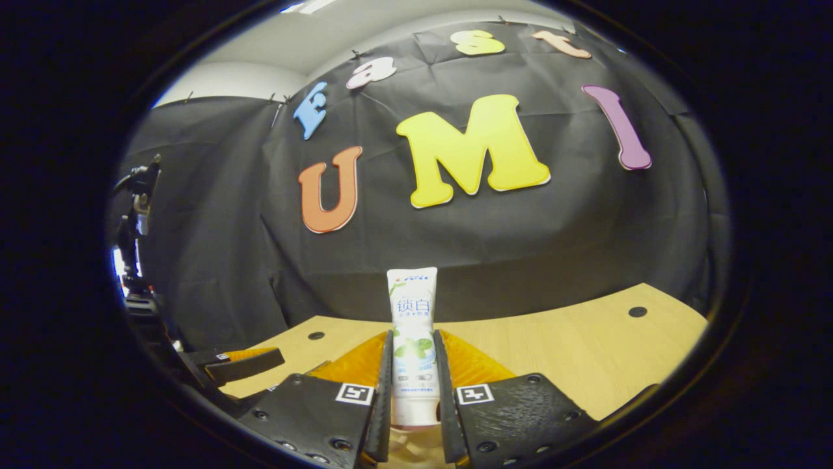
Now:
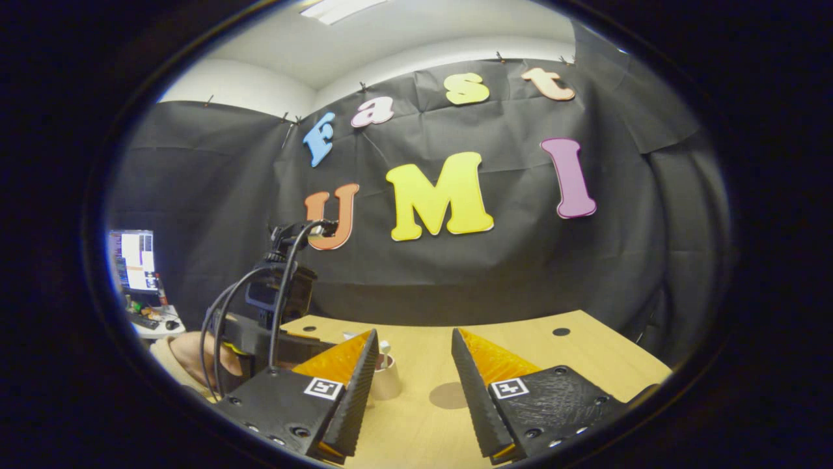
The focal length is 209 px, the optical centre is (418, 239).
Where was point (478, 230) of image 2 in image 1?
[532, 184]
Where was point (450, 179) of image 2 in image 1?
[482, 124]
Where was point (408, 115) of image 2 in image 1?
[414, 68]
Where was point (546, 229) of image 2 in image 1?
[613, 182]
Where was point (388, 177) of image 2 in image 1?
[399, 130]
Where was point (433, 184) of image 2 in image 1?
[462, 130]
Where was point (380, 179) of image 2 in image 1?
[389, 135]
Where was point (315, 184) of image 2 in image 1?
[309, 157]
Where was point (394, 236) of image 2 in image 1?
[415, 201]
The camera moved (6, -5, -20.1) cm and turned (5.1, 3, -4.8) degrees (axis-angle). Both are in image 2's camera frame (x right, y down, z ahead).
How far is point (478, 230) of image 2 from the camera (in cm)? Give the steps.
Match in image 1: (532, 184)
Lens distortion: too large to triangulate
Depth by eye ≈ 64.2 cm
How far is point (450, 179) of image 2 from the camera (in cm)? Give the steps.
Match in image 1: (482, 124)
Lens distortion: too large to triangulate
Depth by eye ≈ 69.4 cm
